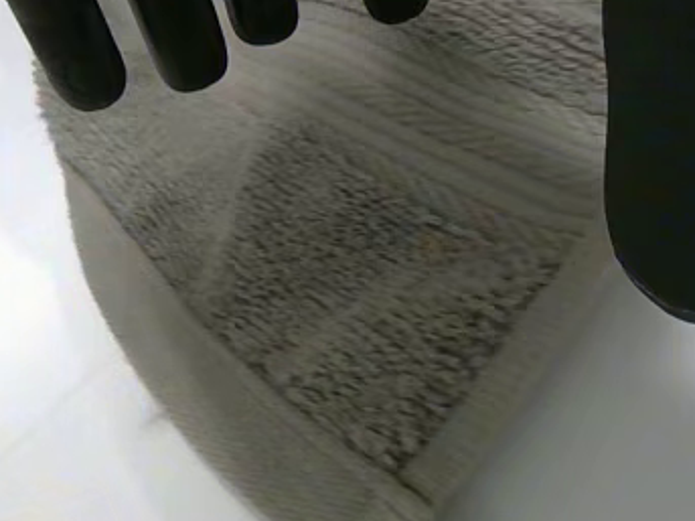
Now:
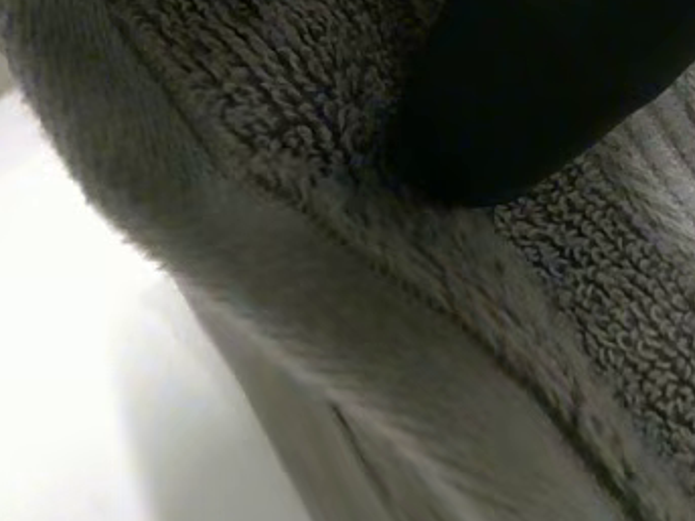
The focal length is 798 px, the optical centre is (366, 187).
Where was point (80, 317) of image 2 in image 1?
out of view
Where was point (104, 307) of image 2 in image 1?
out of view
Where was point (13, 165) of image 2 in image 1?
out of view
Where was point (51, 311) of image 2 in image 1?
out of view
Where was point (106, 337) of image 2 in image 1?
out of view
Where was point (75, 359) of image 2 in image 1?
out of view
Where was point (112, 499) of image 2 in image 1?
out of view
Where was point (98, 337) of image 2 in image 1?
out of view
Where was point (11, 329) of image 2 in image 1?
out of view
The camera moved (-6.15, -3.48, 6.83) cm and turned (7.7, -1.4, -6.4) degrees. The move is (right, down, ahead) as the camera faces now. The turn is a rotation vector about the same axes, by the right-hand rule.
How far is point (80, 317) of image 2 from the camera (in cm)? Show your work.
In image 1: out of view, so can't triangulate
Estimated depth ≈ 27.3 cm
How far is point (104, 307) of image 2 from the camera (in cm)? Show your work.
In image 1: out of view, so can't triangulate
Estimated depth ≈ 27.1 cm
